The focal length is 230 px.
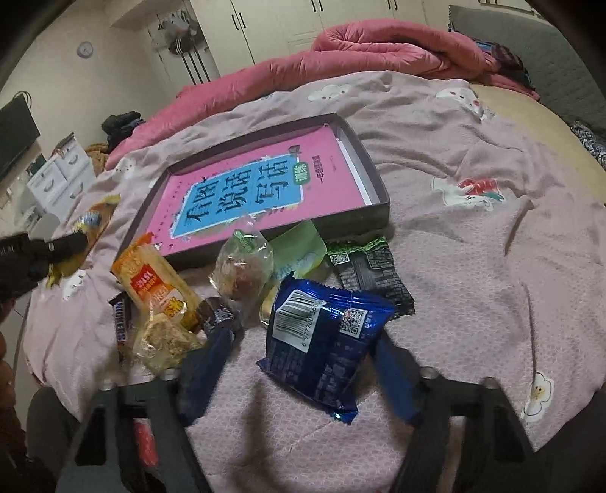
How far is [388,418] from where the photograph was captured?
0.333 feet

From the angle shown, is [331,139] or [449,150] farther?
[331,139]

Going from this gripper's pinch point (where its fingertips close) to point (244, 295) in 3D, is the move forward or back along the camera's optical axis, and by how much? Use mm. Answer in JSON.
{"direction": "forward", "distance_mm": 27}

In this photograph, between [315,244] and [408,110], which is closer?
[315,244]

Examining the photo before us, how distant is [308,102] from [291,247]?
38.0 cm

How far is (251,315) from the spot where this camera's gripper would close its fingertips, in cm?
5.2

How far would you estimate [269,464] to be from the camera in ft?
0.331

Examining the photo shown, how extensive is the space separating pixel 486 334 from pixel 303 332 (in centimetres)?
11.9

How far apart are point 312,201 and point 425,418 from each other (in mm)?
206

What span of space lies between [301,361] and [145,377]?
0.496ft

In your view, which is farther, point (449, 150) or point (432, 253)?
point (449, 150)

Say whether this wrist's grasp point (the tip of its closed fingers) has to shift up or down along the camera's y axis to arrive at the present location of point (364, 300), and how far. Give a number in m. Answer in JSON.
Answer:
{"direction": "up", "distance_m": 0.020}

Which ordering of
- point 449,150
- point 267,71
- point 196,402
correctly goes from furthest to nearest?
point 267,71, point 449,150, point 196,402

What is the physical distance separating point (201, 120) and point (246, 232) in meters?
0.652

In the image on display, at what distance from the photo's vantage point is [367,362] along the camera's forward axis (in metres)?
0.125

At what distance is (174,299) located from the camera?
0.536 feet

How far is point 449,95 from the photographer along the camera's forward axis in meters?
0.262

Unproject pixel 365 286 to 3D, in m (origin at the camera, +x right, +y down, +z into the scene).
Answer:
(0.041, 0.013, 0.140)

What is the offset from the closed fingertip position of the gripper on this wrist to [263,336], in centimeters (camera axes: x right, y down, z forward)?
(-2.7, 1.4, 2.9)

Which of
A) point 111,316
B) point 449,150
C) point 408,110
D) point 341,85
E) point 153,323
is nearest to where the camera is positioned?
point 153,323

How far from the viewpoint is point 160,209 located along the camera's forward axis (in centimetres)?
30.0

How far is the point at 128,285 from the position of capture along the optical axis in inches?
6.27

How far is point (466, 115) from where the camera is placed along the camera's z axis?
0.230 metres

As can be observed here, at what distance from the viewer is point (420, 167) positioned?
220mm

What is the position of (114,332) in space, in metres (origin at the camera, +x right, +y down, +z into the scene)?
(-0.204, 0.073, 0.187)

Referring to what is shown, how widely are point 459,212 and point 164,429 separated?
0.227 metres

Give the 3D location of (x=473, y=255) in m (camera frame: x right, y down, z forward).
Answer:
(0.132, -0.007, 0.141)
